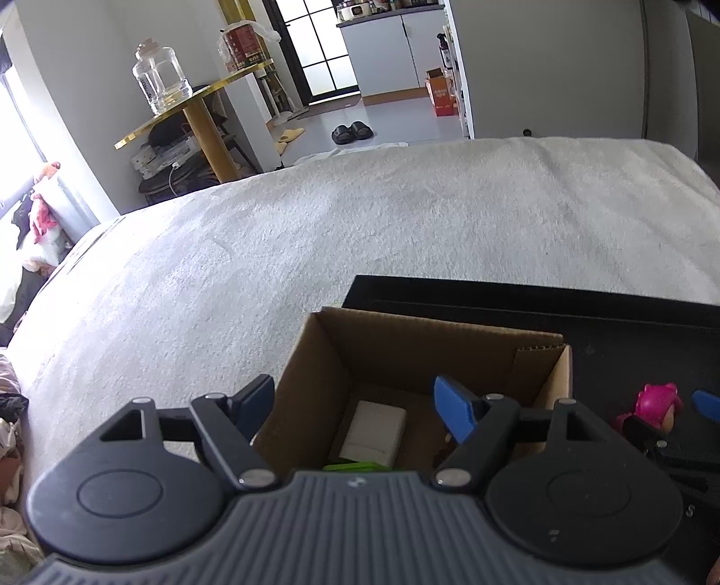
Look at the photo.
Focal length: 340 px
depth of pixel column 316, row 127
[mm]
I'd say 2317 millimeters.
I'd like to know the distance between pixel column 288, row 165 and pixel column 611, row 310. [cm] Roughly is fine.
Estimated: 197 centimeters.
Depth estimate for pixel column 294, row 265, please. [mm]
Pixel column 294, row 265 sits about 422 millimeters away.
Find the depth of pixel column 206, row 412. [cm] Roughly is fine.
Depth: 9 centimeters.
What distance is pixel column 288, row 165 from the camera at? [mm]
About 1896 millimeters from the camera.
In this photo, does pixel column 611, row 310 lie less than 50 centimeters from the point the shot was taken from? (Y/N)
Y.
